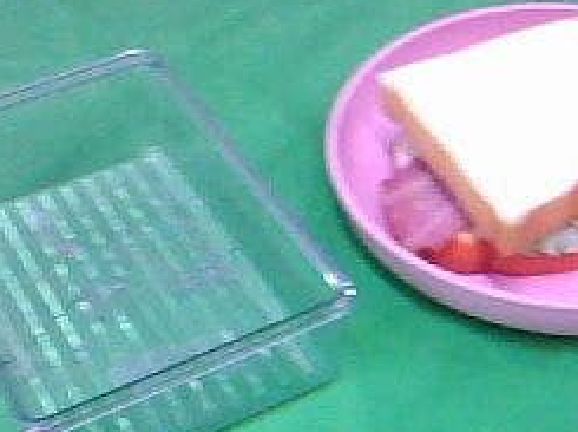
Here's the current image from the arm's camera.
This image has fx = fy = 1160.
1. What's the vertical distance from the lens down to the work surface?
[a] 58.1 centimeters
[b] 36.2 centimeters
b
